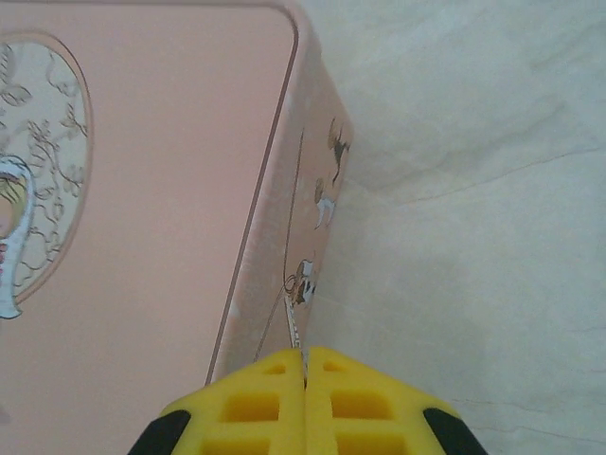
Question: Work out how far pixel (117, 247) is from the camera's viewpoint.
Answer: approximately 12.1 cm

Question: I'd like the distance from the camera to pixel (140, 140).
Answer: approximately 12.3 cm

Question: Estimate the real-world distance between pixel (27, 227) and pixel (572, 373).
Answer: approximately 21.8 cm

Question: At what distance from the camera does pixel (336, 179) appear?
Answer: approximately 17.4 cm

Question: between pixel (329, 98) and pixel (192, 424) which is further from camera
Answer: pixel (329, 98)

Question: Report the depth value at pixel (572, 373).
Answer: approximately 14.8 cm

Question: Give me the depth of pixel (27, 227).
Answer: approximately 13.5 cm

